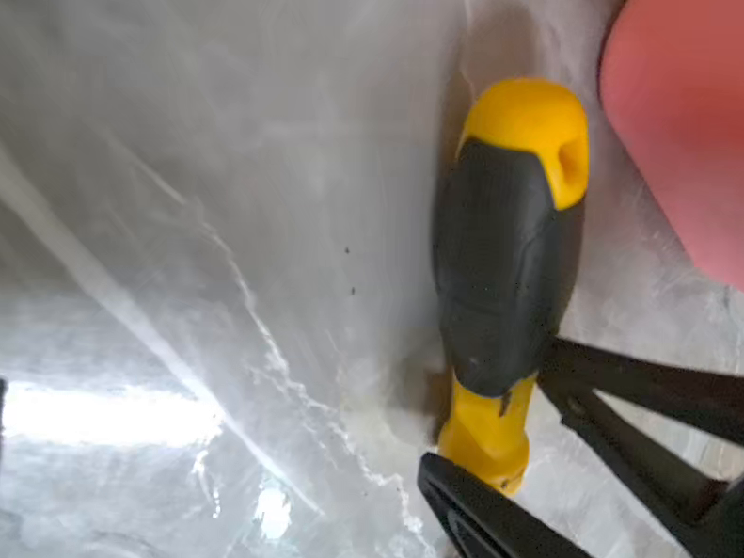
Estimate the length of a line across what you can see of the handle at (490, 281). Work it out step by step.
Actual size ≈ 3.3 cm
Opposite edges: (435, 275), (571, 292)
Apparent size = √((571 − 435)² + (292 − 275)²) = 137 px
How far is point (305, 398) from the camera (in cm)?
15.4
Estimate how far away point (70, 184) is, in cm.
10.3
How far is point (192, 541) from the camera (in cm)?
14.9
